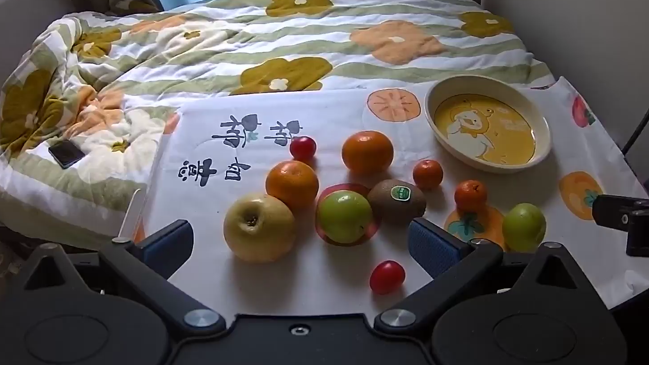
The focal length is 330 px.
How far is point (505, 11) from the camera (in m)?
1.192
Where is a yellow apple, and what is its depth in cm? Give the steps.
Position in the image: (259, 227)
Endpoints: (223, 227), (296, 227)
Apparent span = 296 − 223 = 73 px
True span ≈ 7.1 cm
Distance = focal length × true span ÷ apparent span = 330 × 7.1 ÷ 73 = 32.1 cm
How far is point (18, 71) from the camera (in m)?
0.745
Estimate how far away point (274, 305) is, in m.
0.297
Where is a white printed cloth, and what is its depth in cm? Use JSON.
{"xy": [198, 194], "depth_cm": 40.1}
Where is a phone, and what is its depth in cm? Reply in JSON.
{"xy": [65, 153], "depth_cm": 75.6}
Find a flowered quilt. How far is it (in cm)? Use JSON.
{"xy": [260, 46], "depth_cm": 103.3}
